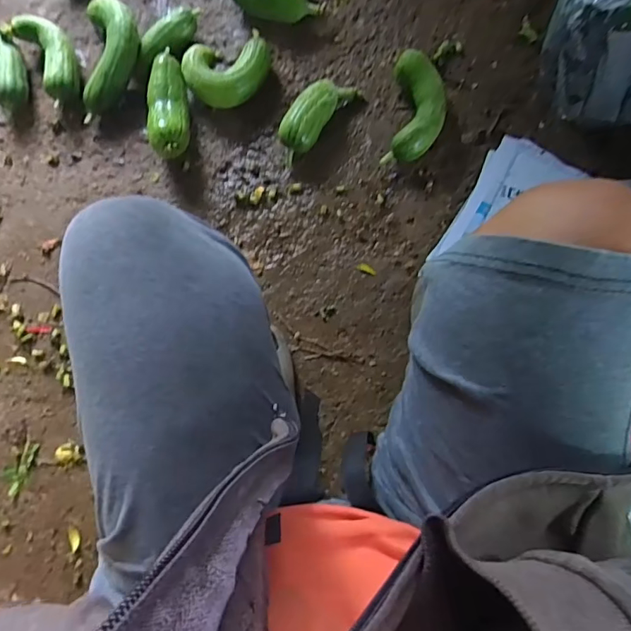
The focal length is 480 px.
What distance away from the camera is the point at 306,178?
2.615ft

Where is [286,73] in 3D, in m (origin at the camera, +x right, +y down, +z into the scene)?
(-0.052, -0.430, 0.845)

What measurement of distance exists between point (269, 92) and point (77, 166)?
13.76 inches

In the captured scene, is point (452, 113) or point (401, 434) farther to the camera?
point (452, 113)

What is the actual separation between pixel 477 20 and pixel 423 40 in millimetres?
107

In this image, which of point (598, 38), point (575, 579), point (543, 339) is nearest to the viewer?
point (575, 579)

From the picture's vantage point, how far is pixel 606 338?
10.55 inches

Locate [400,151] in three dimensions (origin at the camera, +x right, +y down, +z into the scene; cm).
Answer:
(13.9, -26.9, 77.8)

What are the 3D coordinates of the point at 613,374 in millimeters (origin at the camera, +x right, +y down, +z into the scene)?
(173, 34, 277)

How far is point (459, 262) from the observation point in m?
0.324

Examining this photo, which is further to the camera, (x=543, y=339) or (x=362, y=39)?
(x=362, y=39)

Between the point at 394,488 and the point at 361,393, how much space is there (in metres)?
0.346

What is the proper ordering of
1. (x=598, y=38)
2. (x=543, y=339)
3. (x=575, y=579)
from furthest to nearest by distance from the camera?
(x=598, y=38)
(x=543, y=339)
(x=575, y=579)

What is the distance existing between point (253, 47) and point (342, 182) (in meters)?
0.273

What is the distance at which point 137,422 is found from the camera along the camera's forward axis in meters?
0.334

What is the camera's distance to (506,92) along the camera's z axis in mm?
842

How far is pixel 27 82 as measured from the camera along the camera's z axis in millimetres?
810

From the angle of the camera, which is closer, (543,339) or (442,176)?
(543,339)

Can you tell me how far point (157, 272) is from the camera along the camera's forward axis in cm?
32.8

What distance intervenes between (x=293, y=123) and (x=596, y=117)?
524mm

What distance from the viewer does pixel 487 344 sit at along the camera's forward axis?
0.293 metres

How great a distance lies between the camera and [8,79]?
778mm

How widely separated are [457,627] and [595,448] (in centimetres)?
15.5
